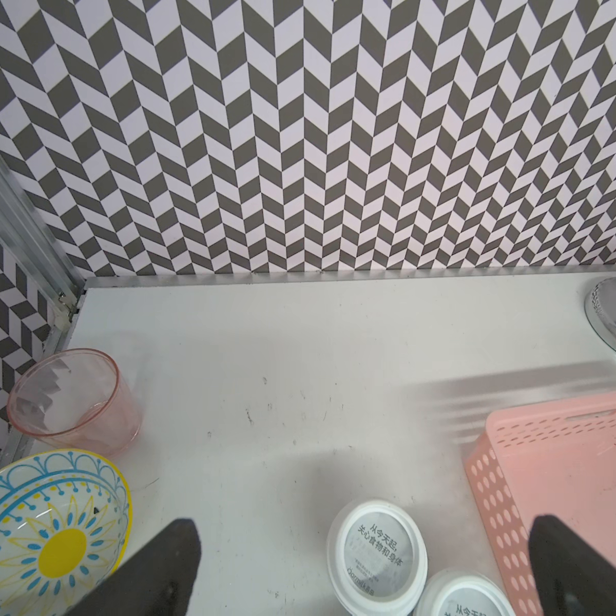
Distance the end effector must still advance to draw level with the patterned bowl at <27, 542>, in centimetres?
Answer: around 10.4 centimetres
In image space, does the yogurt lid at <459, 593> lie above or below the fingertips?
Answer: below
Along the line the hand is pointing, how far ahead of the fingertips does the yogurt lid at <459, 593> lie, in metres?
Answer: around 0.068 metres
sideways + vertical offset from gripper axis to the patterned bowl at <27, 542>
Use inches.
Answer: 9.5 inches to the left, 6.8 inches down
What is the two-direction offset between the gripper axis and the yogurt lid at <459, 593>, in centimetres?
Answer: 8.0 centimetres to the right, 16.9 centimetres down
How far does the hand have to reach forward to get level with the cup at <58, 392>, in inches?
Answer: around 7.3 inches
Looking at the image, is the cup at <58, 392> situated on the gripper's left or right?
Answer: left
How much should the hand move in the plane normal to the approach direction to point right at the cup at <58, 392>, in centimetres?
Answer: 25.0 centimetres to the left, 10.1 centimetres down
